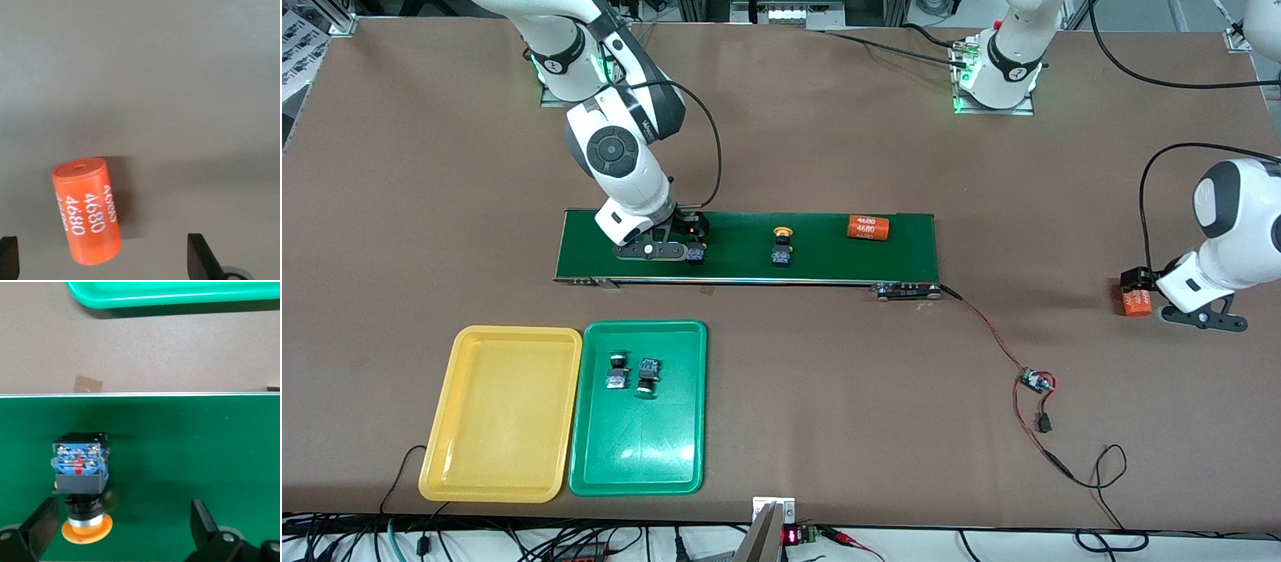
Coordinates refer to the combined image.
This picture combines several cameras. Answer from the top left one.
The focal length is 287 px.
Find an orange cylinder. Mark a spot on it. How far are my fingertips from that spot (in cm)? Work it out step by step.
Where the fingertips would meet: pixel (104, 241), depth: about 16.4 cm
Orange cylinder: pixel (88, 210), depth: about 22.3 cm
Forward = object depth - fingertip depth = 22.3 - 16.4 = 5.9 cm
Right of the fingertips: about -1.7 cm
Down from the fingertips: about -0.2 cm
Straight-line distance = sqrt(forward^2 + right^2 + down^2) = sqrt(5.9^2 + (-1.7)^2 + (-0.2)^2) = 6.1 cm
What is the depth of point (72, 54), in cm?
24.3
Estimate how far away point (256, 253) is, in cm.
26.3
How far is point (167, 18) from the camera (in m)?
0.23
